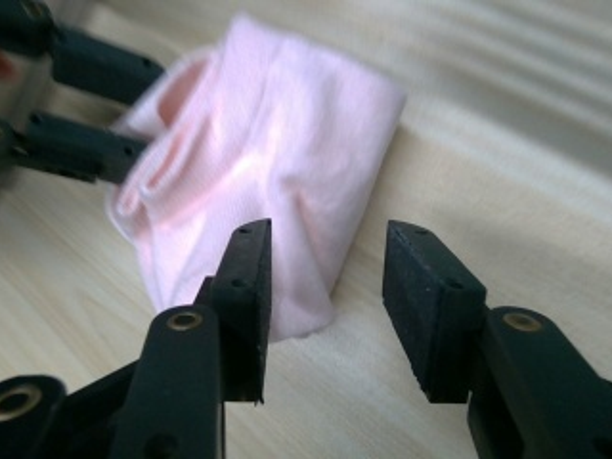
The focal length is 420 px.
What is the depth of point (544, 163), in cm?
11.9
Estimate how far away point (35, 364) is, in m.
0.19
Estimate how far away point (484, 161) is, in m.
0.12
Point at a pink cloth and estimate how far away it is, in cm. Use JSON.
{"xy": [268, 117], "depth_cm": 10.7}
